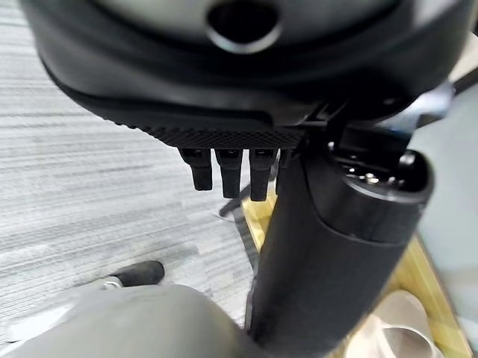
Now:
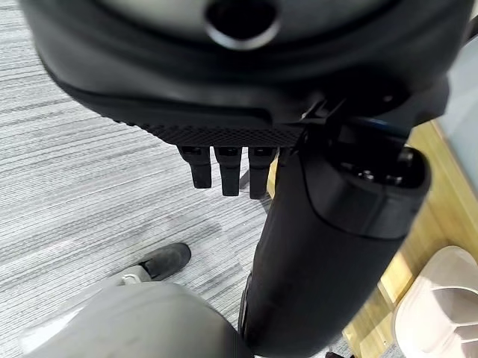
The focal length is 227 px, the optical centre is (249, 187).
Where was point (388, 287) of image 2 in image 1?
hidden
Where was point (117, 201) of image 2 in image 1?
[101, 213]
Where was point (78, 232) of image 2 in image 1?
[56, 237]
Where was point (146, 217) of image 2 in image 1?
[126, 232]
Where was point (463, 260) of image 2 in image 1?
[411, 303]
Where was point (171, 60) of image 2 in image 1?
on the gripper
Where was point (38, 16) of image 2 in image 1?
on the gripper
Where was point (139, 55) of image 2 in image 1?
on the gripper
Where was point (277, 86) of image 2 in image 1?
on the gripper
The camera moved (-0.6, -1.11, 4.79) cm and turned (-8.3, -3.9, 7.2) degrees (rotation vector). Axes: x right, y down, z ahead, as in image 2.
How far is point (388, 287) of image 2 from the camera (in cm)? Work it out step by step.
In image 1: hidden, so can't triangulate
Depth by eye ≈ 37.0 cm
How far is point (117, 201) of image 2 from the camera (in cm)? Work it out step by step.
In image 1: (101, 213)
Lens distortion: small
Without the rotation = (101, 213) rotated by (8.3, 3.9, -7.2) degrees = (126, 196)
Parallax in x = 126 − 117 = 9 px, too small to triangulate
Depth by eye ≈ 51.3 cm
